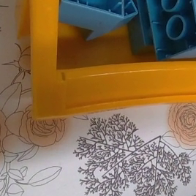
depth of the spot at (137, 96) (mm) = 156
the spot at (11, 107) z distance from camera (mm) = 166
depth of the spot at (66, 186) (mm) = 168
